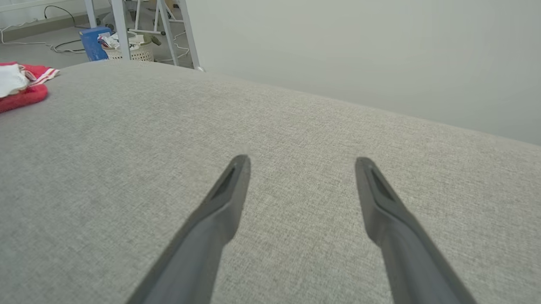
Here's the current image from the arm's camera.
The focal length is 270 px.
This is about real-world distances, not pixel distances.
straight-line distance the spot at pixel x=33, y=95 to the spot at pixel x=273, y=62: 42.8 centimetres.
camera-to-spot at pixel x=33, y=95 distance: 33.3 centimetres.
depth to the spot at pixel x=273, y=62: 60.9 centimetres.
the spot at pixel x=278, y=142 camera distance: 23.6 centimetres.
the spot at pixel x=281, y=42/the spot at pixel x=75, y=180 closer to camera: The spot at pixel x=75, y=180.
